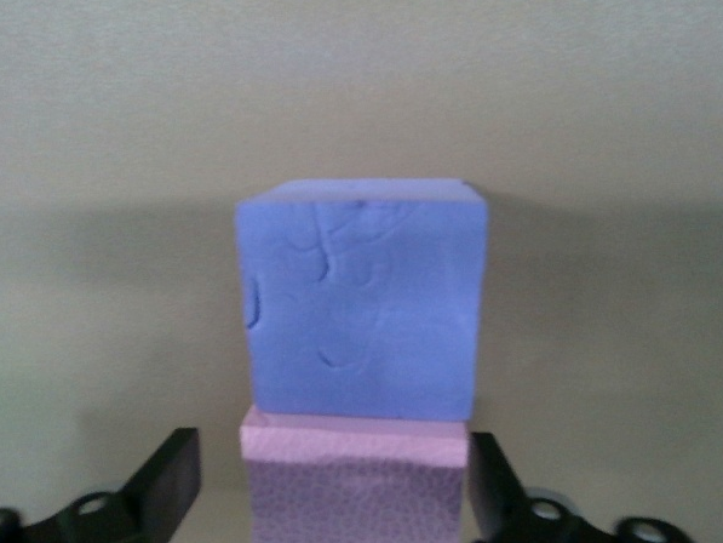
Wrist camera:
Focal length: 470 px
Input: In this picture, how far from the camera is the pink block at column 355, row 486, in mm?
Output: That's 129 mm.
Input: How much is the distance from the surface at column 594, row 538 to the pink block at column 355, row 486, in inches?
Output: Close to 2.4 in.
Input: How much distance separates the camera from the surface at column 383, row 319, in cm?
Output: The depth is 11.9 cm.
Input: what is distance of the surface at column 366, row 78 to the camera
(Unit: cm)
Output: Approximately 15.2 cm.
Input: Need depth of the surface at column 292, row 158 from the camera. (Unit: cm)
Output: 16.2 cm or so.
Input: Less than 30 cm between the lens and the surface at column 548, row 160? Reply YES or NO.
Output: YES.
